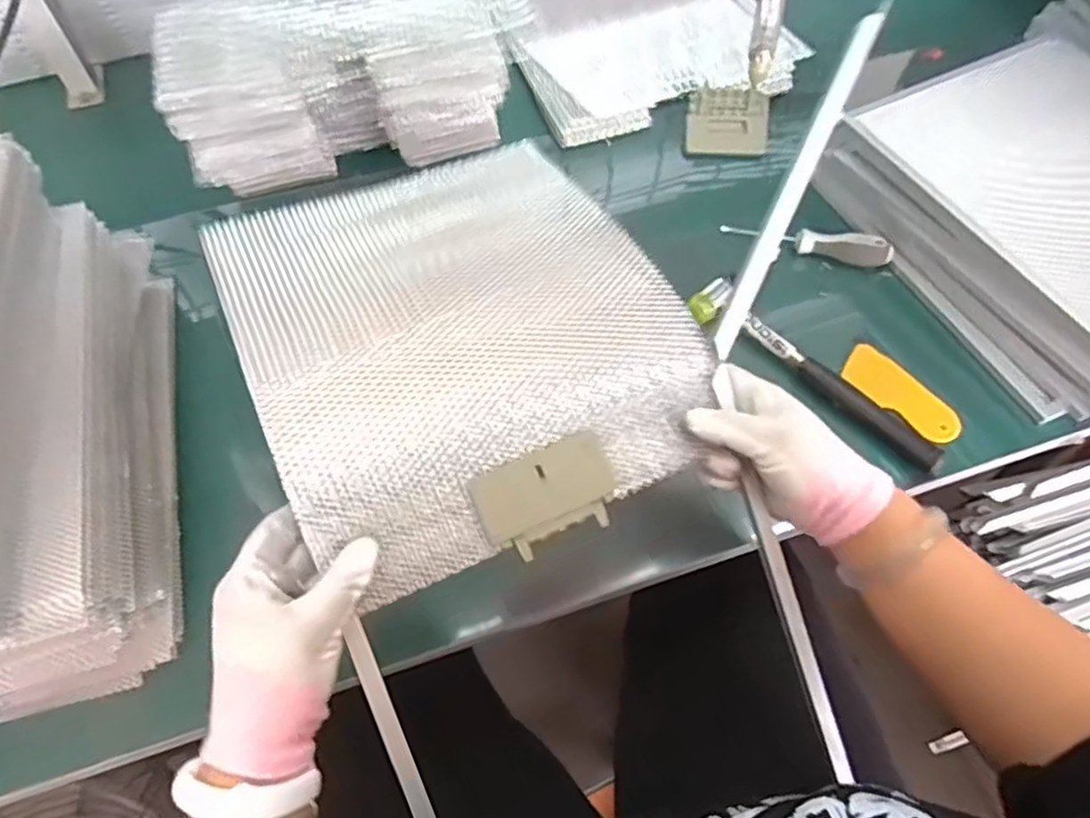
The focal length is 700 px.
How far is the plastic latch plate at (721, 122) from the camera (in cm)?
76.5
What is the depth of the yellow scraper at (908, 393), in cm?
60.7
